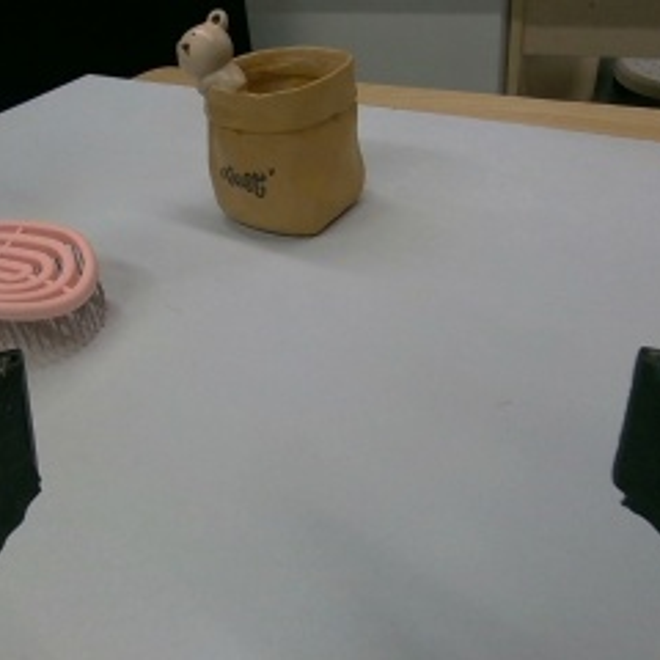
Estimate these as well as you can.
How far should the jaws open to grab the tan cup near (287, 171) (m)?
0.076 m

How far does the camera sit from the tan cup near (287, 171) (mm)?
291 mm

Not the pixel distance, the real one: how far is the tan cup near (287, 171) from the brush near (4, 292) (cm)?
14.2 cm

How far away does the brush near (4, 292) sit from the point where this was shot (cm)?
26.3 cm

